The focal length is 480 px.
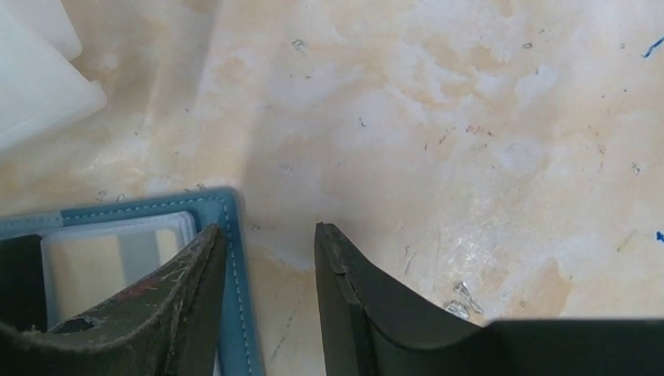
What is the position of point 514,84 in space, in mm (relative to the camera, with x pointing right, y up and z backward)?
(54, 31, -147)

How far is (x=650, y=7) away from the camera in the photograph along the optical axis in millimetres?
144

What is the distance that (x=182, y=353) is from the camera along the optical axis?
3.12 inches

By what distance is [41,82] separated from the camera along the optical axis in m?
0.110

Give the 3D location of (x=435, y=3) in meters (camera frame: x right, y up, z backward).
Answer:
(0.031, 0.055, -0.144)

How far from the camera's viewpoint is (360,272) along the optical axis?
0.103 m

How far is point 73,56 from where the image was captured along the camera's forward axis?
142 mm

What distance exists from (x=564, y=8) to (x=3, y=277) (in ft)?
0.637

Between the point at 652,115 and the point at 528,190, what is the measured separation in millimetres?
41

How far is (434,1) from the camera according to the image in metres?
0.144

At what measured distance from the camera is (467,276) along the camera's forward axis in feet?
0.507

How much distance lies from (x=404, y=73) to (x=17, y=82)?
107 mm

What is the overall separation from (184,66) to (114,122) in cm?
3.0

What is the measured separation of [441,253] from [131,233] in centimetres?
10.0

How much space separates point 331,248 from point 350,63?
6.0 cm

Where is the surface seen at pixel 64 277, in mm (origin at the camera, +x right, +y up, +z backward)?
(-90, -30, -152)

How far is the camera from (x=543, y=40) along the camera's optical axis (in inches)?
5.73

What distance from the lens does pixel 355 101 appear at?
14.8 cm
